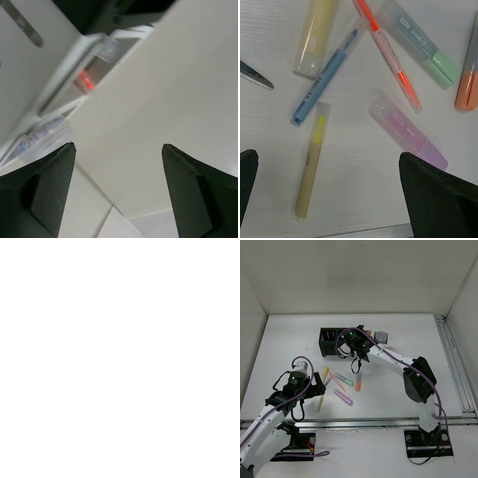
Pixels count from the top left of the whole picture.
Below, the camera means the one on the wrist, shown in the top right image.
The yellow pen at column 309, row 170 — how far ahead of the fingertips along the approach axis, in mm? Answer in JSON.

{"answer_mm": 32}

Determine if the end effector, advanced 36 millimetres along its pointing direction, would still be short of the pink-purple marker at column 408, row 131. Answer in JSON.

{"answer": true}

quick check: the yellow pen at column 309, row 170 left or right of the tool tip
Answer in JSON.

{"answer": "left"}

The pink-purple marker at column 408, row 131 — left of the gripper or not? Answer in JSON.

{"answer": false}

